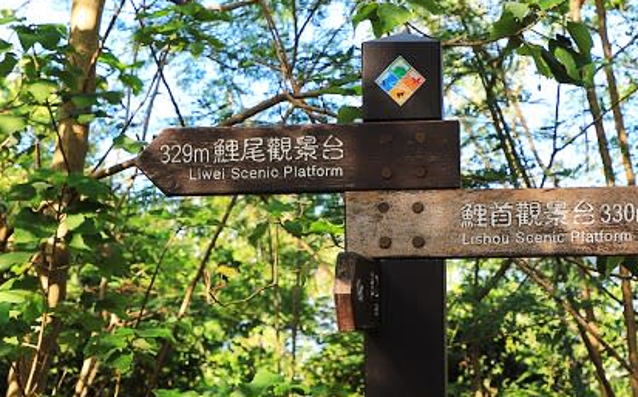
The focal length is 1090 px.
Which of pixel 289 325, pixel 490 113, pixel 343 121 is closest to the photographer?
pixel 343 121

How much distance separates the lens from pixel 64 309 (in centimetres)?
264

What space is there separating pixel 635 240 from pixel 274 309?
12.9 feet

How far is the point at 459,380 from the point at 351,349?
2.06 ft

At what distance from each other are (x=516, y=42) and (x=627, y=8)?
3.10 meters

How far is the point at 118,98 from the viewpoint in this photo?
2692mm

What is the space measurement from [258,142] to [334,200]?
2.32 m

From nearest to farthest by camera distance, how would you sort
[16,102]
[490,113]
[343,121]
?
[343,121]
[16,102]
[490,113]

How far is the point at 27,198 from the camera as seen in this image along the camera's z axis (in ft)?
8.51

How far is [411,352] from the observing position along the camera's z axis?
200 centimetres

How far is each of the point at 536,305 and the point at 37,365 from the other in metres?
2.41

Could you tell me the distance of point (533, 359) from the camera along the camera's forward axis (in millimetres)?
5971

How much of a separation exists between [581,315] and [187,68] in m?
2.04

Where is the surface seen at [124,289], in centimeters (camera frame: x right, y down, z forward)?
(-81, 38, 462)

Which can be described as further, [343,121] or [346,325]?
[343,121]

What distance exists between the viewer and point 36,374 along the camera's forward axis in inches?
118

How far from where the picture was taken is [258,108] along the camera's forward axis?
294cm

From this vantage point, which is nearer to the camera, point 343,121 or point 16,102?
point 343,121

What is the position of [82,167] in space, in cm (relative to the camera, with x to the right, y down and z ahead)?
(-67, -9, 319)

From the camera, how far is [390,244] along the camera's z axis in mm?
1998

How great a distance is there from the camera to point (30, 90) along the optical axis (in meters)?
2.59

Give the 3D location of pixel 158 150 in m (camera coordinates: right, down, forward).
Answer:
(-0.30, -0.09, 2.11)

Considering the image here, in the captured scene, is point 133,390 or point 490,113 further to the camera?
point 133,390
